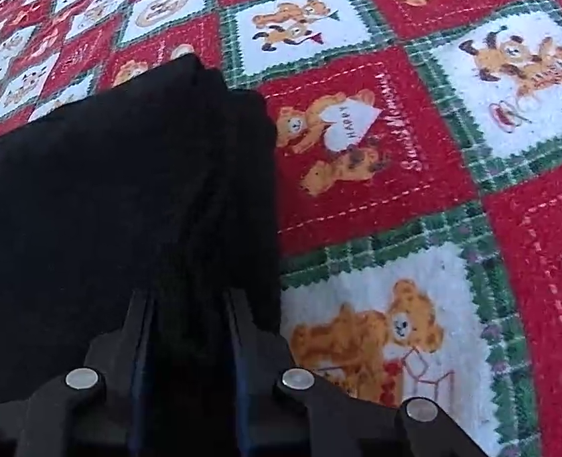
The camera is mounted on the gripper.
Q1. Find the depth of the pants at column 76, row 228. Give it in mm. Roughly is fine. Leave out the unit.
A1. 142

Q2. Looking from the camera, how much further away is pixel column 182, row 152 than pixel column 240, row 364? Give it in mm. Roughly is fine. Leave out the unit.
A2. 60

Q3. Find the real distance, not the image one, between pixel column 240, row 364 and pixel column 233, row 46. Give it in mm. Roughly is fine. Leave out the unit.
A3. 195

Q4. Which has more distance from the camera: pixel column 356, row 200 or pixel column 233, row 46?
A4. pixel column 233, row 46

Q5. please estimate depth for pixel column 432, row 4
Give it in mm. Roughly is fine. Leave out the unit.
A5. 190

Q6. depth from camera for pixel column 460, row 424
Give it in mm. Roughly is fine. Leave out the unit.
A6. 93

